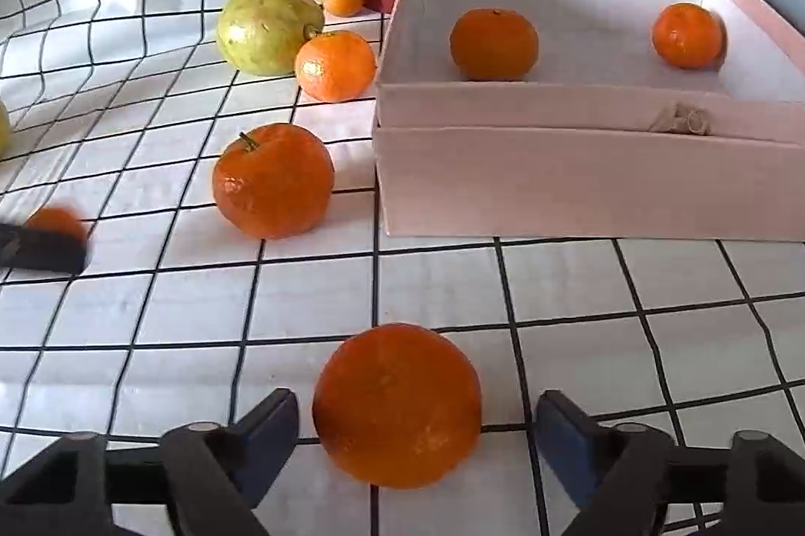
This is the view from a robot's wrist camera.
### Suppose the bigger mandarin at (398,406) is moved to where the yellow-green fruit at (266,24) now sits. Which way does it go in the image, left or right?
left

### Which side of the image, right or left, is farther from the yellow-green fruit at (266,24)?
right

